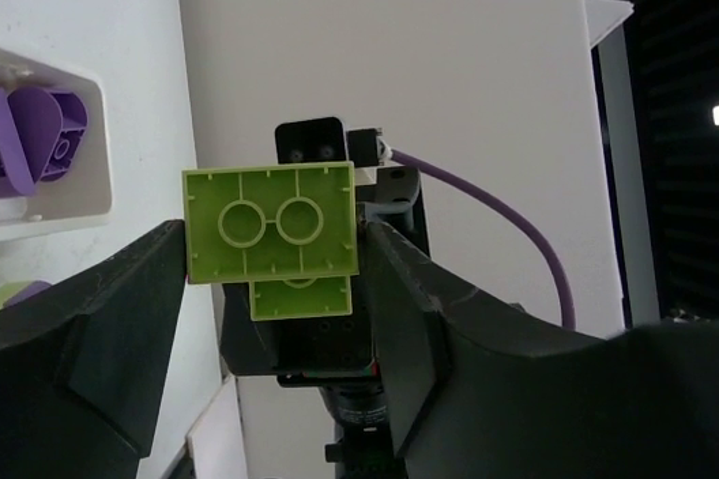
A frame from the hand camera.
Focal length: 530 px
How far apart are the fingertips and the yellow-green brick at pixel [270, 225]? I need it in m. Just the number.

0.004

